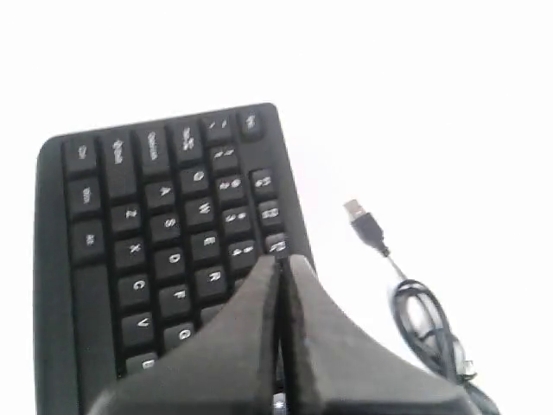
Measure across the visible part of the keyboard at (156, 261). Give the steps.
Real size ≈ 14.3 cm
Endpoints: (34, 281), (307, 237)
Size in the image = √((307 - 34)² + (281 - 237)²) = 277 px
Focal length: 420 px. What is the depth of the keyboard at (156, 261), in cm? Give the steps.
Distance from the camera = focal length × real size / size in the image = 420 × 14.3 / 277 = 21.7 cm
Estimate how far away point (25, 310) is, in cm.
22.8
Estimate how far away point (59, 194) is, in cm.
23.3
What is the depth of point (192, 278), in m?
0.223
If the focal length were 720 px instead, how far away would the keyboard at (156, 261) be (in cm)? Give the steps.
Distance from the camera = focal length × real size / size in the image = 720 × 14.3 / 277 = 37.2 cm
